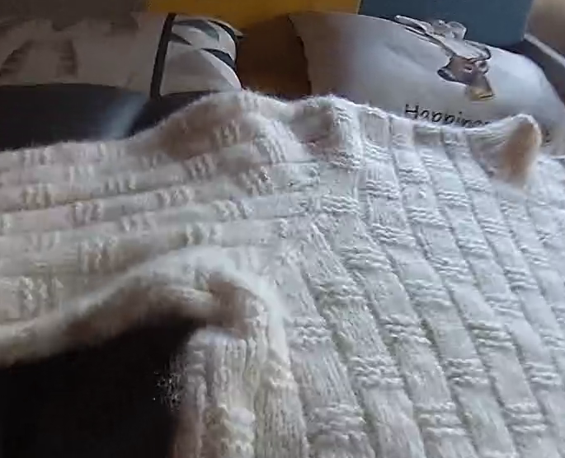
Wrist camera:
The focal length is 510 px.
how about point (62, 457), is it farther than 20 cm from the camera no
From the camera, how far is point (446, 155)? 28 cm, roughly.
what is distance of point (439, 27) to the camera Estimated at 85 cm.
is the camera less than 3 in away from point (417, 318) no
